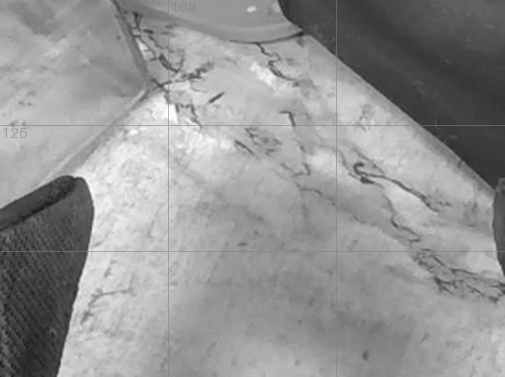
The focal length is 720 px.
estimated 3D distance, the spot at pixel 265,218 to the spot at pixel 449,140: 62 mm
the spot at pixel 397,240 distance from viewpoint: 218 mm
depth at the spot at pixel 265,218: 228 mm
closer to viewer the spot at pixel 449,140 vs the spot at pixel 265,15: the spot at pixel 449,140
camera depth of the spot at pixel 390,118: 240 mm
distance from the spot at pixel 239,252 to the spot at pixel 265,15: 94 mm
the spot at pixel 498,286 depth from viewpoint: 206 mm
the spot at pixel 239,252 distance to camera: 224 mm
